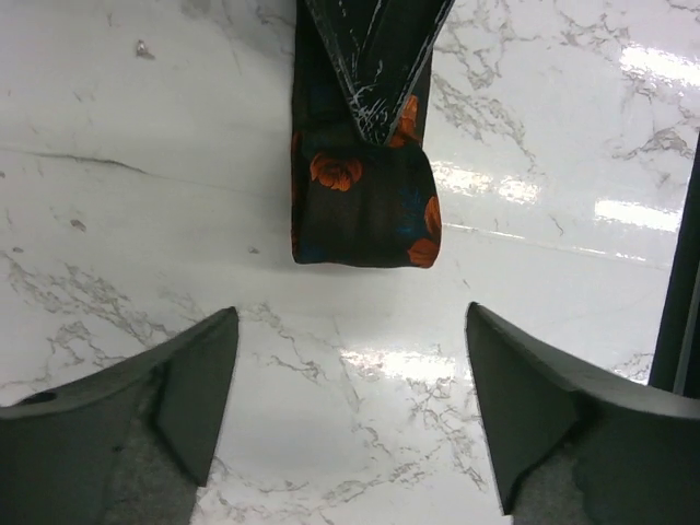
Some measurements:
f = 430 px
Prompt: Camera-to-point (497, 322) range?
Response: 0.126 m

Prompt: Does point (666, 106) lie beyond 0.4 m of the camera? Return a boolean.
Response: False

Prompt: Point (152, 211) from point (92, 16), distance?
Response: 0.089 m

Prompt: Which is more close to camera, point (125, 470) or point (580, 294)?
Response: Point (125, 470)

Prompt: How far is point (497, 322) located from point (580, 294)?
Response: 0.142 m

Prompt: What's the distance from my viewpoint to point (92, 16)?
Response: 0.190 m

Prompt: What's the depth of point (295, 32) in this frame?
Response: 0.204 m

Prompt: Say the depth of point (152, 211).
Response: 0.200 m

